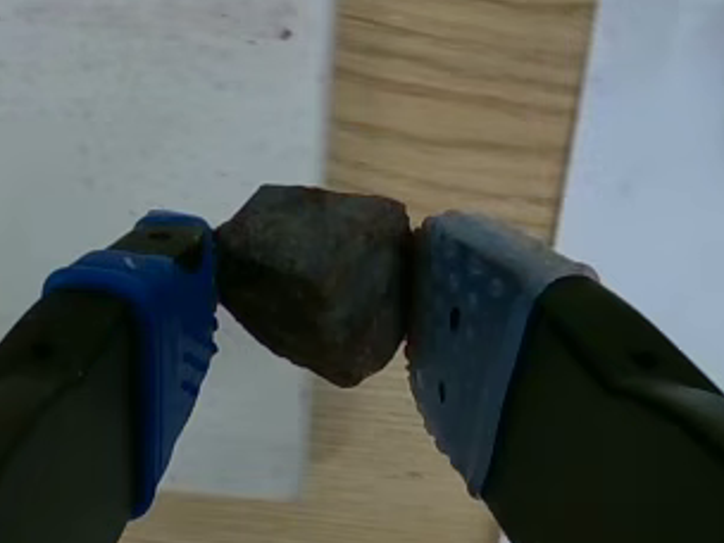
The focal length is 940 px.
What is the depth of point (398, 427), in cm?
18.7
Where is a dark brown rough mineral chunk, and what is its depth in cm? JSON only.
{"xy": [308, 258], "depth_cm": 13.1}
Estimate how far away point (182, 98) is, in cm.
16.0
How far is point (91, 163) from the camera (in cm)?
16.5
